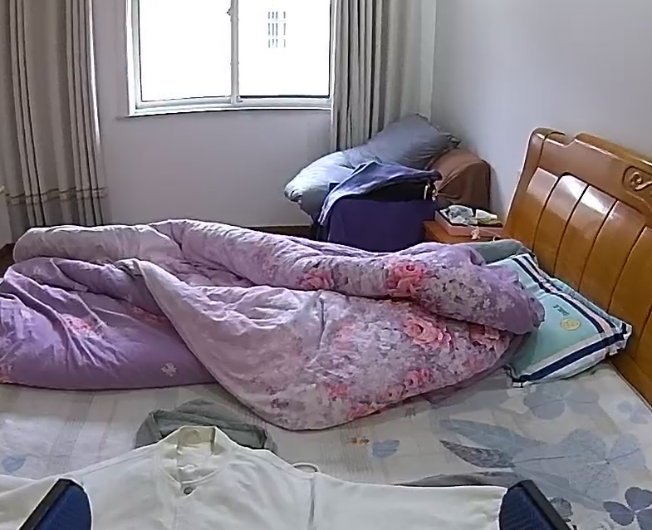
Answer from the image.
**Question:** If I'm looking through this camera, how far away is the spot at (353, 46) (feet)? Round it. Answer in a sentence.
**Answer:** The camera sees the spot at (353, 46) at a depth of 8 feet.

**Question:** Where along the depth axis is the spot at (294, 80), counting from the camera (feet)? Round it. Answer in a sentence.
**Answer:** Along the camera's viewing axis, the spot at (294, 80) is 9 feet out.

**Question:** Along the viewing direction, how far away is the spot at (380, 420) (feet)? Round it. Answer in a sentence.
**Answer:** The camera is separated from the spot at (380, 420) by 3 feet.

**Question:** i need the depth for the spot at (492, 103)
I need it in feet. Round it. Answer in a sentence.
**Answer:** The z-distance from the camera to the spot at (492, 103) is 6 feet.

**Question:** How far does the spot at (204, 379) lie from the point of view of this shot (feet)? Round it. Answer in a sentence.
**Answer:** Measured from the camera, the spot at (204, 379) is 3 feet away.

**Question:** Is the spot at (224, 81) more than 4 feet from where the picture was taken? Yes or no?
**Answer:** Yes.

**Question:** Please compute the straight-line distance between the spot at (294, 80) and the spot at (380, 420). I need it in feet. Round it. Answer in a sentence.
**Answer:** The segment joining the spot at (294, 80) and the spot at (380, 420) has a length of 7 feet.

